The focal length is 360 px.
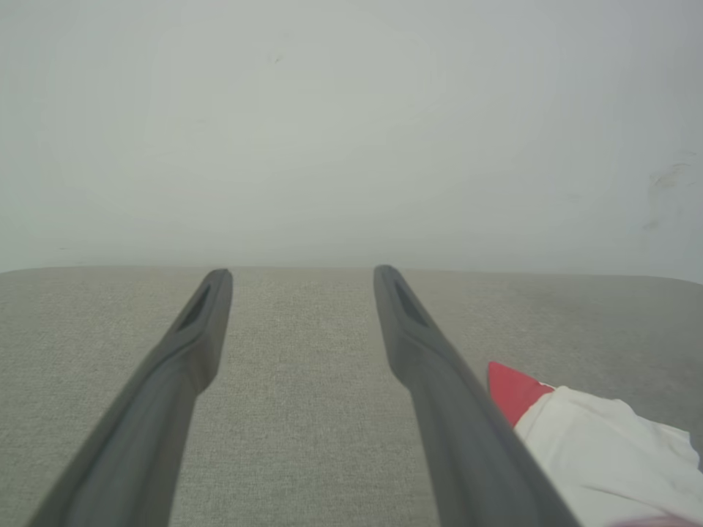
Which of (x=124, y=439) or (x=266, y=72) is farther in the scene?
(x=266, y=72)

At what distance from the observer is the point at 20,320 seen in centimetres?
32.9

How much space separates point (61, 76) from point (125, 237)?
0.261 metres

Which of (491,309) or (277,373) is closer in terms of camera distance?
(277,373)

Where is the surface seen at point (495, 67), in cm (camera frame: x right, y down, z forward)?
(22.0, -30.2, 55.3)

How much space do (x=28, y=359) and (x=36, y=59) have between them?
435mm

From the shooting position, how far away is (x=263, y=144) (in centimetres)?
55.1

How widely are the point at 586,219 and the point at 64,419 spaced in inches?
33.02

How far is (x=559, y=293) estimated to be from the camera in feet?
1.613

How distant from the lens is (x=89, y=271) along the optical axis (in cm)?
43.1

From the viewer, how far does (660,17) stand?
0.553 meters

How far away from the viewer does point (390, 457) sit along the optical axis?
0.838 feet

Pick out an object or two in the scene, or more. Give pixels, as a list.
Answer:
- garment [592,439]

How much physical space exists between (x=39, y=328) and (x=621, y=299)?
2.252 ft

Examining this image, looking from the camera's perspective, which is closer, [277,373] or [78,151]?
[277,373]

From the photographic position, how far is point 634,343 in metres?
0.404

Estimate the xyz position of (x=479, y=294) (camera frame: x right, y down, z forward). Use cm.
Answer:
(15.9, 3.8, 46.5)

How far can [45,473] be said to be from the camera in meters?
0.211
